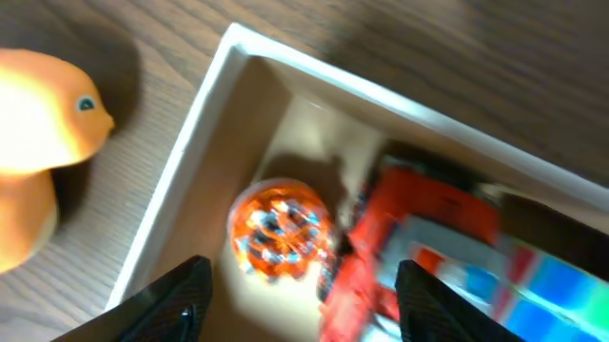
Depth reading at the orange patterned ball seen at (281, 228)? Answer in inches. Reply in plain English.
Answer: Measured from the camera, the orange patterned ball seen at (281, 228) is 6.2 inches away.
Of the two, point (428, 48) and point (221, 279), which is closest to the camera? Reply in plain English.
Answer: Of point (428, 48) and point (221, 279), the lower depth value goes to point (428, 48).
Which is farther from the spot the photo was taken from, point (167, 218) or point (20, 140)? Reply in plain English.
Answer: Looking at point (167, 218) and point (20, 140), the one further back is point (20, 140).
